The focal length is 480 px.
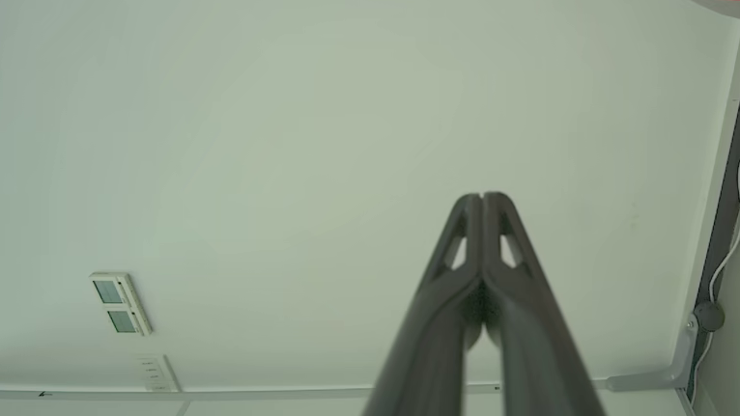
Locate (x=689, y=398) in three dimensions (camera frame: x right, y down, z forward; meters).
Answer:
(0.683, 0.418, 0.934)

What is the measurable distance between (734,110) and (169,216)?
100.6cm

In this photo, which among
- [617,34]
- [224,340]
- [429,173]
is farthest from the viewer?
[224,340]

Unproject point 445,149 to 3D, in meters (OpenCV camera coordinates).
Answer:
(0.138, -0.106, 0.844)

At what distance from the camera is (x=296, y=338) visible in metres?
1.06

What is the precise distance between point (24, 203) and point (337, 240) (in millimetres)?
541

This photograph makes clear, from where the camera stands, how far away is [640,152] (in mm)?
805

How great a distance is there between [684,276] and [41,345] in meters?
1.35

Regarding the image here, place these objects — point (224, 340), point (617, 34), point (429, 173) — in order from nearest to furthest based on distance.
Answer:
point (617, 34), point (429, 173), point (224, 340)

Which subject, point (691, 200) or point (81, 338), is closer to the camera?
point (691, 200)

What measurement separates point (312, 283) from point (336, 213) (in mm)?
156

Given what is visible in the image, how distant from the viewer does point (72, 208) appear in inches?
37.08

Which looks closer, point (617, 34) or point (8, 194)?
point (617, 34)

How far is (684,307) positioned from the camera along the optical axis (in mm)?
932

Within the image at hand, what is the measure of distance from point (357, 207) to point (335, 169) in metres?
0.09

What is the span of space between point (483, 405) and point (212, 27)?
814 mm

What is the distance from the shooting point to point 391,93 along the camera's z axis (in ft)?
2.63

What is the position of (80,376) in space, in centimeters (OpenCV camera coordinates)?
(-59.8, 35.3, 115.0)

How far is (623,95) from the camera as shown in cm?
75.5

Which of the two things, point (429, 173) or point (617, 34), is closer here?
point (617, 34)

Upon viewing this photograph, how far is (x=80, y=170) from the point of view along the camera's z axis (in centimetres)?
90.1

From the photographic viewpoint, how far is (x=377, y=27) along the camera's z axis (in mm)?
745

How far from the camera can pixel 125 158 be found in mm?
888
